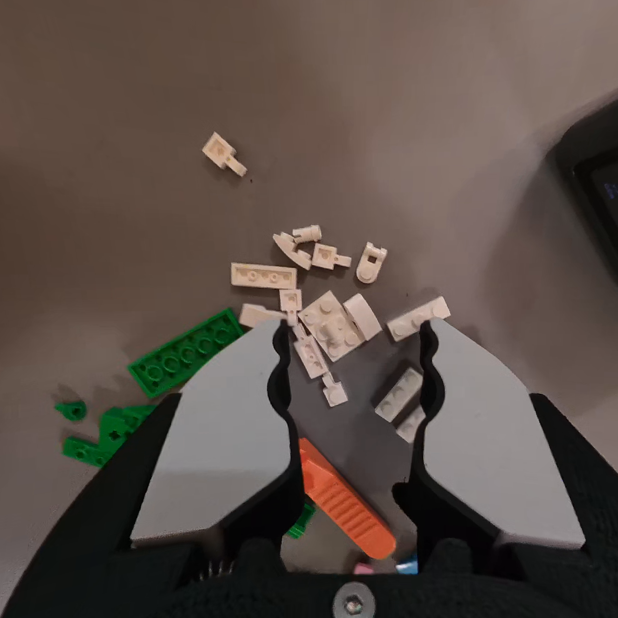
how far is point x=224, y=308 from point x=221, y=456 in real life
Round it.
Just about 0.09 m.
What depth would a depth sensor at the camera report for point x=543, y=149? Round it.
Roughly 0.13 m from the viewpoint.
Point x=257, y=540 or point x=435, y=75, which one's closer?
Point x=257, y=540, I think.
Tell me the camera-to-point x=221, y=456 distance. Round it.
Roughly 0.08 m from the viewpoint.
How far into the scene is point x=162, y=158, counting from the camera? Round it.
Close to 0.15 m.
